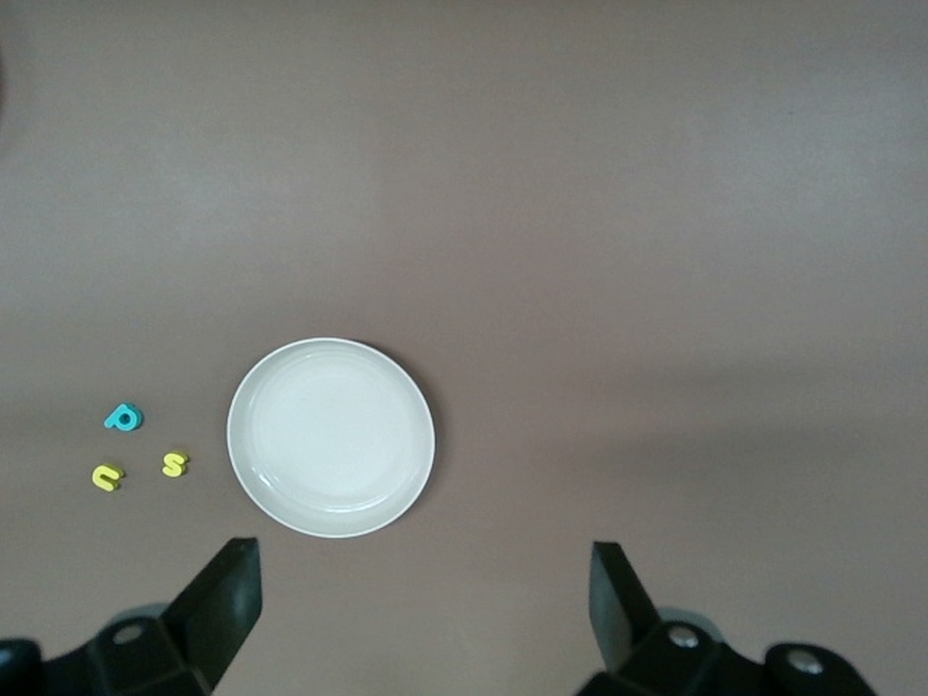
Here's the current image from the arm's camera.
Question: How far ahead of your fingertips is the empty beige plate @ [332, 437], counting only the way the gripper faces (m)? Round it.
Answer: 0.38 m

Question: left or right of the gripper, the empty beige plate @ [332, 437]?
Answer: left

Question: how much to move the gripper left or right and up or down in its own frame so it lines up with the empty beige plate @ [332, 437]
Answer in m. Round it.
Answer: left 0.12 m / down 0.07 m

